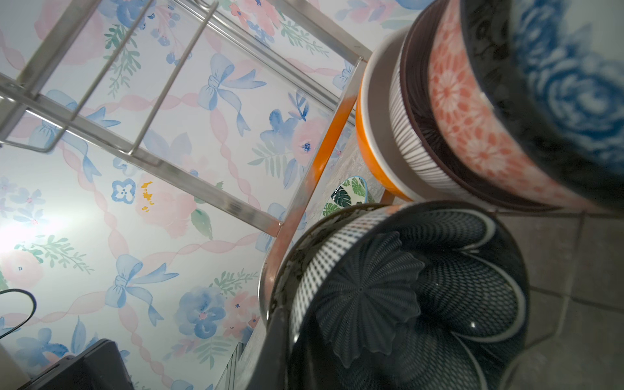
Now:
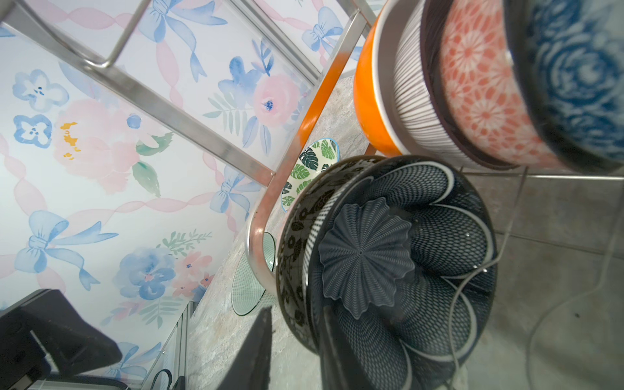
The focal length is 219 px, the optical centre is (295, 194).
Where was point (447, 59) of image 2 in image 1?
[432, 99]
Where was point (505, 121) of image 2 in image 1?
[506, 162]
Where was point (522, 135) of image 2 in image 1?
[532, 177]
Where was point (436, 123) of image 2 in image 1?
[433, 165]
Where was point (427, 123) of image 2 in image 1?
[426, 165]
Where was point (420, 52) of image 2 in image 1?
[402, 95]
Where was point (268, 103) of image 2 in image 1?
[306, 145]
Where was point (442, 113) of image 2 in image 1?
[440, 154]
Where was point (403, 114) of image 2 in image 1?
[404, 156]
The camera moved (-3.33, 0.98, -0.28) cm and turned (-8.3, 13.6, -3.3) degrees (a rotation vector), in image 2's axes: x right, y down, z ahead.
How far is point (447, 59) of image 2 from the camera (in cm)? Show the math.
Same point in image 1: (432, 99)
Lens distortion: small, but non-square pixels can throw off triangulation
Depth: about 10.3 cm
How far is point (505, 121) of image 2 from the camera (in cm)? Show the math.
Same point in image 1: (506, 162)
Lens distortion: small
With the camera's turn undone = (506, 162) rotated by (8.3, -13.6, 3.3) degrees = (429, 146)
Parallax in x = 429 - 505 = -76 px
Pixels from centre = 429 - 295 = 134 px
Depth = (focal length * move right - pixels from centre * move ahead) / parallax = (219 * (-3.33) - 134 * (-0.28)) / (-76) = (-729.27 - (-37.52)) / (-76) = -691.75 / (-76) = 9.1 cm
